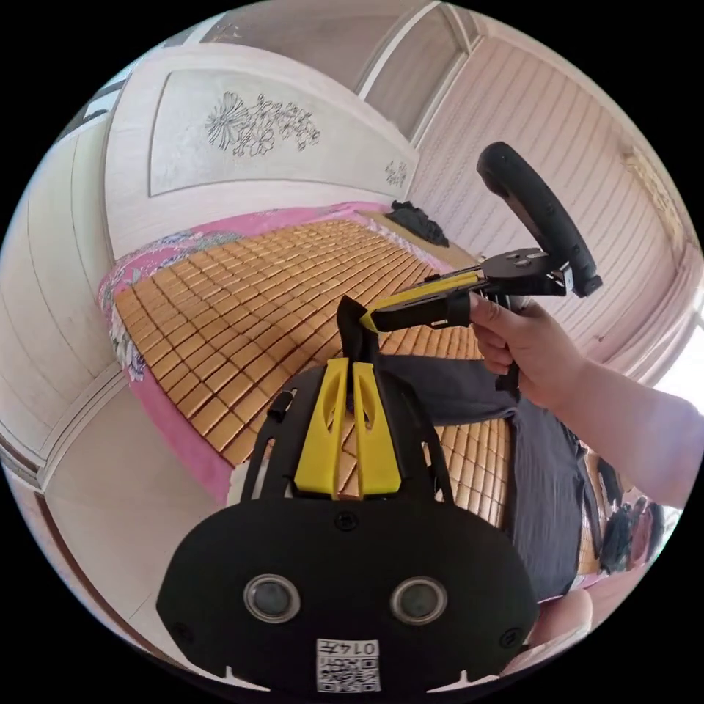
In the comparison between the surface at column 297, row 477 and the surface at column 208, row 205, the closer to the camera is the surface at column 297, row 477.
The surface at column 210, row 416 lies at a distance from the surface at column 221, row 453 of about 4 centimetres.
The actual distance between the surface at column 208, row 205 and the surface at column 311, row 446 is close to 64 centimetres.
